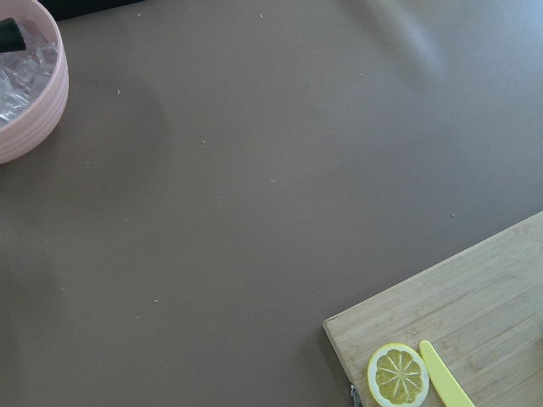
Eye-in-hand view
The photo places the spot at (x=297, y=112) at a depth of 48.3 cm.
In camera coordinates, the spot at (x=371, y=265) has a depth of 41.8 cm.
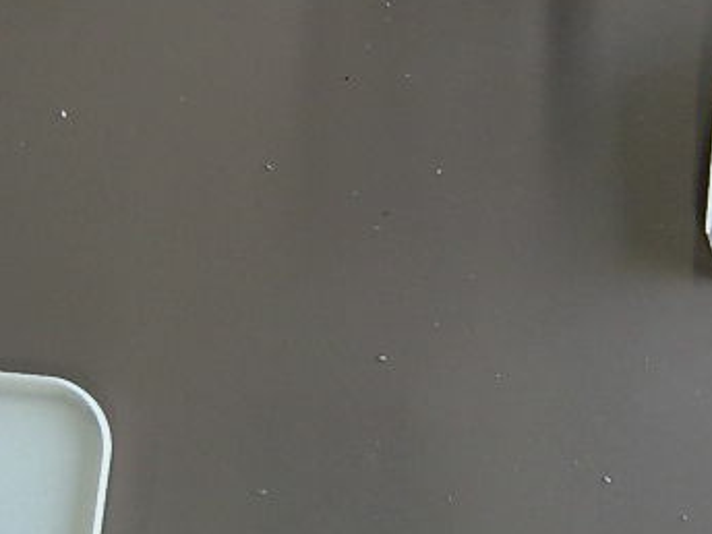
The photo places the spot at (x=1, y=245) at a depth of 49.4 cm.
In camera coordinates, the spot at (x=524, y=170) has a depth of 46.6 cm.
